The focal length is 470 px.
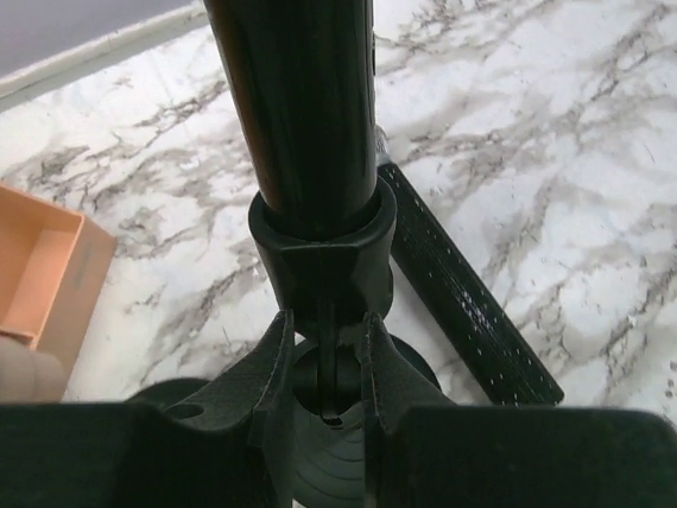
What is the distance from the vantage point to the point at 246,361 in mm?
102

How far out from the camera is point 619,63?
0.38 meters

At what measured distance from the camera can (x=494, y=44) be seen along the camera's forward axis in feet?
1.30

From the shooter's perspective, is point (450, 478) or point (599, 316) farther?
point (599, 316)

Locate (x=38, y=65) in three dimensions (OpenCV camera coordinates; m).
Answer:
(-0.267, -0.168, 0.424)

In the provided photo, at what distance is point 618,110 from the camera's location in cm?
36.3

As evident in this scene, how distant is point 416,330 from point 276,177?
22.2 centimetres

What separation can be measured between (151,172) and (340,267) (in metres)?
0.29

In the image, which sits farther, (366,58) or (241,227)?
(241,227)

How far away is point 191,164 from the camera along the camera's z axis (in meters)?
0.37

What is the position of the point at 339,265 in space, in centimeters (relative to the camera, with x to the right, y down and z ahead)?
(0.0, 0.3, 13.0)

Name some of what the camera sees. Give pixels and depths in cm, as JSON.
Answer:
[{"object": "stand", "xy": [324, 265], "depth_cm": 13.0}]

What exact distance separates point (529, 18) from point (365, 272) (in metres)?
0.38

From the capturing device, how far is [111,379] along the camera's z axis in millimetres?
317

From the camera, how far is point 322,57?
9.0 cm

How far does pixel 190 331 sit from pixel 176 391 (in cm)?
4.3

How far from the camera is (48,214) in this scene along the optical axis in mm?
326

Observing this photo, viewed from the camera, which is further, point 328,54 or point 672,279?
point 672,279
